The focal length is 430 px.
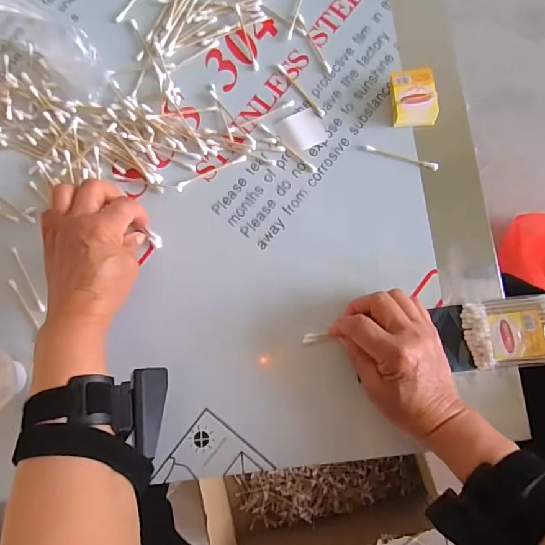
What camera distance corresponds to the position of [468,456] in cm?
31.8

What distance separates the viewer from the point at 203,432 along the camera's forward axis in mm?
402

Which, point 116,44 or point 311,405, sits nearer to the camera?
point 311,405

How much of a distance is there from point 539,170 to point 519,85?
18.2 cm

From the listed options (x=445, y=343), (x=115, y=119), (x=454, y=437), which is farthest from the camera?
(x=115, y=119)

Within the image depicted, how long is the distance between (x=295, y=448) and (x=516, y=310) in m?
0.24

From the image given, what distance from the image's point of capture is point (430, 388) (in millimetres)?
345

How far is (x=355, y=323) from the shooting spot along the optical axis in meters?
0.36

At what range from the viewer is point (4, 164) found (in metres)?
0.45

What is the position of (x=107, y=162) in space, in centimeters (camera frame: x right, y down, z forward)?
(-16.5, -11.0, 44.3)

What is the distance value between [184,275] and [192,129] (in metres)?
0.15

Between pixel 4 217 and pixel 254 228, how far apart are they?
24.8 cm

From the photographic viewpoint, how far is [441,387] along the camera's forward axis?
35.2 cm

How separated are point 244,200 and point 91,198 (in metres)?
0.14

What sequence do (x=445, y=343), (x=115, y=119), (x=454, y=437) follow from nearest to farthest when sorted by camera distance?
(x=454, y=437), (x=445, y=343), (x=115, y=119)

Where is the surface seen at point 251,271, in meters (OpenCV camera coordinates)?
(-0.020, -0.001, 0.428)

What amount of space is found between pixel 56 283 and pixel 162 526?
284mm

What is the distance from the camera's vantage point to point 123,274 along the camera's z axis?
1.212 ft

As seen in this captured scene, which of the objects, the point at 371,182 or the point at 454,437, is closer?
the point at 454,437

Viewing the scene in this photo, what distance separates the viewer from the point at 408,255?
0.41 m

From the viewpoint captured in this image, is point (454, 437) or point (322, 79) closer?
point (454, 437)

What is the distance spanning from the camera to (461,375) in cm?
39.0

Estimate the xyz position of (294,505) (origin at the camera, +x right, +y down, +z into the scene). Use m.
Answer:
(0.039, 0.400, 0.756)
